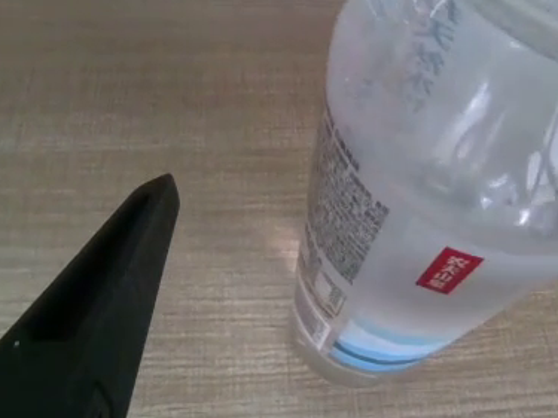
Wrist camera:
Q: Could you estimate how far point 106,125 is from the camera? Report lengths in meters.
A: 0.273
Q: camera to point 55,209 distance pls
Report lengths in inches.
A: 9.7
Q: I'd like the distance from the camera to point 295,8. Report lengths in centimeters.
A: 32.5
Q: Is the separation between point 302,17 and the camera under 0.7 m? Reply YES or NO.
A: YES.
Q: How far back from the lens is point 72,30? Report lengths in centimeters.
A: 30.6
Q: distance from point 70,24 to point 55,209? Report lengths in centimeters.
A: 13.0
